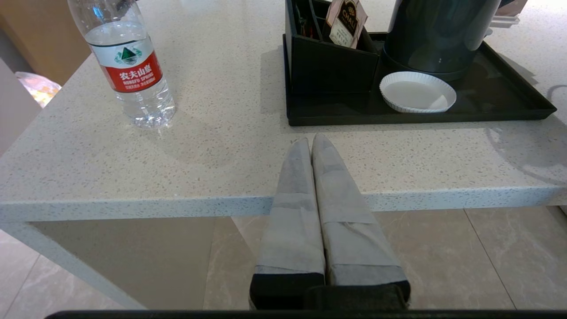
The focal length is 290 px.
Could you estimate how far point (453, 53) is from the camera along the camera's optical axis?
41.3cm

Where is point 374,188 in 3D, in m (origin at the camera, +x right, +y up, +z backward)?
(0.097, -0.031, -0.312)

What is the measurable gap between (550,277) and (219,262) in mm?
1297

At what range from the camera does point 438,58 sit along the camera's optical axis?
0.419m

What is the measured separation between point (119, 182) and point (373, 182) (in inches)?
11.28

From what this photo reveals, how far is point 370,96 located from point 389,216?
98.2cm

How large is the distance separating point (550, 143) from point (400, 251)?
2.969 ft

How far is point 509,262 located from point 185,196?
1.344m

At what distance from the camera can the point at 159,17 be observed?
0.619 meters

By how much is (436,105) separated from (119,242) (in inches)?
23.00

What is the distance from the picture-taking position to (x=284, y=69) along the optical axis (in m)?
0.473

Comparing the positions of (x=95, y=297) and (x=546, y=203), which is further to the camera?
(x=95, y=297)

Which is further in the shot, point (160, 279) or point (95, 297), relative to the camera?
point (95, 297)

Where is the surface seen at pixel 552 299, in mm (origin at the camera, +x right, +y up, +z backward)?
(980, -511, -1039)

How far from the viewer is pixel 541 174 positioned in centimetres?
32.5

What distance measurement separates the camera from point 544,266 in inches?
43.81

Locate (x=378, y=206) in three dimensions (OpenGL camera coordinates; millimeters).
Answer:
(104, -51, -320)

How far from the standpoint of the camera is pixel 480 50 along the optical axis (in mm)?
499

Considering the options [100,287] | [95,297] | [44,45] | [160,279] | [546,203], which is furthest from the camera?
[44,45]

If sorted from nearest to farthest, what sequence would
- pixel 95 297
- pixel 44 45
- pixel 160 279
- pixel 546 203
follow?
pixel 546 203
pixel 160 279
pixel 95 297
pixel 44 45

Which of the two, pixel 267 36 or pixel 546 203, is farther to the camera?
pixel 267 36

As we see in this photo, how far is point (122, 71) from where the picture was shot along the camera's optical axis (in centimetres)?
30.4

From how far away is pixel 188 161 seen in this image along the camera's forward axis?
0.340m
